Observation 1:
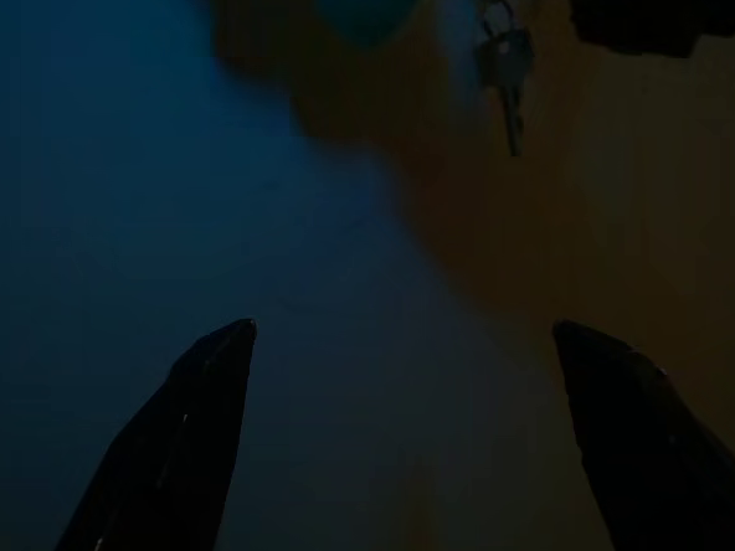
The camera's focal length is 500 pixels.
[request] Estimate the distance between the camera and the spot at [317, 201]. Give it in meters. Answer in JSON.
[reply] {"result_m": 0.195}
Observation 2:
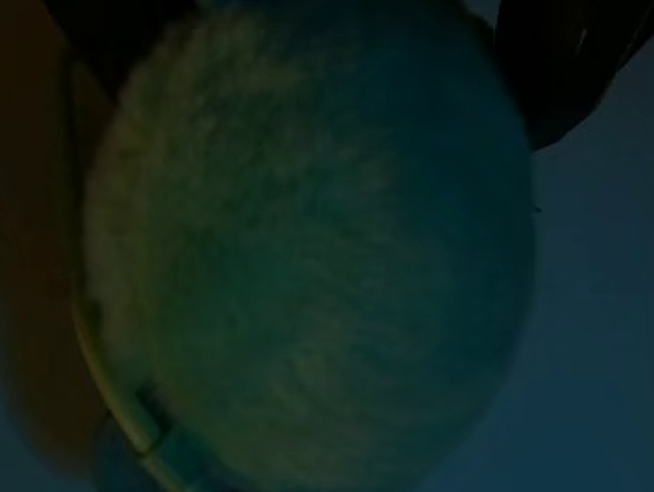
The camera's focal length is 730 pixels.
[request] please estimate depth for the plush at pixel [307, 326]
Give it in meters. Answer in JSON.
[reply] {"result_m": 0.065}
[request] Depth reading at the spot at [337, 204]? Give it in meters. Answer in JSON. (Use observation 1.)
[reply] {"result_m": 0.198}
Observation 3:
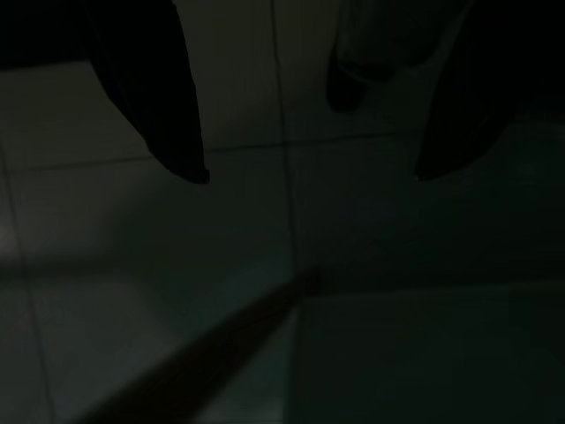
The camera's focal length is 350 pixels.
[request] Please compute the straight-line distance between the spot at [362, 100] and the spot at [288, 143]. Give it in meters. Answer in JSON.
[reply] {"result_m": 0.151}
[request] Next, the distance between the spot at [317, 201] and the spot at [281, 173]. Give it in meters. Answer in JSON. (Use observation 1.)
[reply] {"result_m": 0.018}
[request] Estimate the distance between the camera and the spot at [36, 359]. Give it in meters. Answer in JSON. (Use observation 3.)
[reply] {"result_m": 0.783}
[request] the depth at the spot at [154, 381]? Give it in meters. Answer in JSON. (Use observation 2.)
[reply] {"result_m": 0.074}
